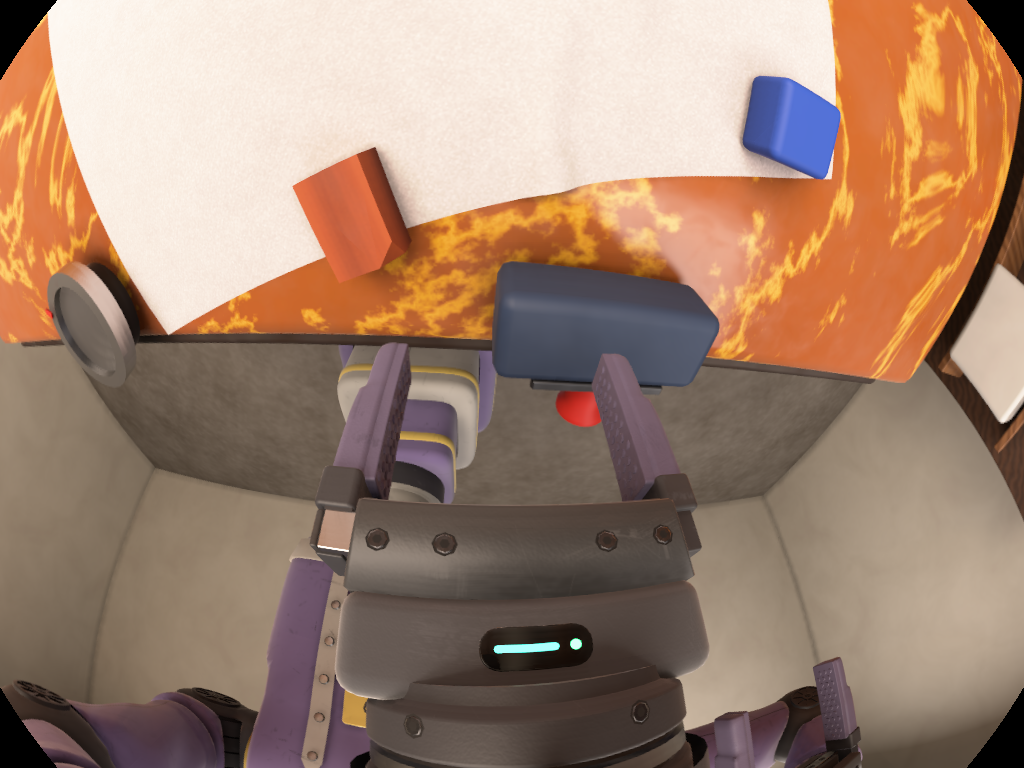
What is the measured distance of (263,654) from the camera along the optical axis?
3.856 feet

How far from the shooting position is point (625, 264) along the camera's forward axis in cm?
20.8

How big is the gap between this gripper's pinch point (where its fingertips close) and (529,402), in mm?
1245

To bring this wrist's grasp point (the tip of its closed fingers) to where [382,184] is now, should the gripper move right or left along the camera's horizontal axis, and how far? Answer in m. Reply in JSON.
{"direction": "left", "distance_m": 0.064}

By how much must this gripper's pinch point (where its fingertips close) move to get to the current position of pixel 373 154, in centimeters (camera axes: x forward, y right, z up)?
(1.8, -6.8, 11.0)

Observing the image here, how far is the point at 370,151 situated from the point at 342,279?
0.07m

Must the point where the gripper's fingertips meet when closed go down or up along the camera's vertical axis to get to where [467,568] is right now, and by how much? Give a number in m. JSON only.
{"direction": "down", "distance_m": 0.040}

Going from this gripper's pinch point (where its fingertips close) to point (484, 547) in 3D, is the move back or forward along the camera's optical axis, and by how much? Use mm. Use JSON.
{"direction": "back", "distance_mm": 68}

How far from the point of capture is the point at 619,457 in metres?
0.11

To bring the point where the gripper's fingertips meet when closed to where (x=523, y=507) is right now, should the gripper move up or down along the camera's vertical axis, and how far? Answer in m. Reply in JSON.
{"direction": "down", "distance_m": 0.032}

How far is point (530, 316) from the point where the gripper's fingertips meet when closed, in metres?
0.05

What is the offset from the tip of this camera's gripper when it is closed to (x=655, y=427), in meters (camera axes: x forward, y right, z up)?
(-0.028, 0.046, -0.020)

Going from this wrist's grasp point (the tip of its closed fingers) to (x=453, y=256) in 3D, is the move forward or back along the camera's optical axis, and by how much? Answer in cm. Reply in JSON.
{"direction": "forward", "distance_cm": 7.1}

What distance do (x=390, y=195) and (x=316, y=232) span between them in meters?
0.04

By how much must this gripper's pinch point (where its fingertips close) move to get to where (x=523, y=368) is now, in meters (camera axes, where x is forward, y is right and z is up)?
(0.064, 0.009, 0.001)

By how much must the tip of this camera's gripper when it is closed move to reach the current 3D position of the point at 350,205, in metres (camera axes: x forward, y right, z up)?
(0.016, -0.075, 0.079)

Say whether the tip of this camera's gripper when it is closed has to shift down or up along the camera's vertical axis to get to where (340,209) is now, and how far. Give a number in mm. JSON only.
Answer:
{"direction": "up", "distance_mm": 78}

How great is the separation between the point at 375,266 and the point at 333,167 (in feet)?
0.19

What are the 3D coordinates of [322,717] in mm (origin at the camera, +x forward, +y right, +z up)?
(163, -146, -258)

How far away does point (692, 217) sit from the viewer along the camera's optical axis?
18.4 centimetres
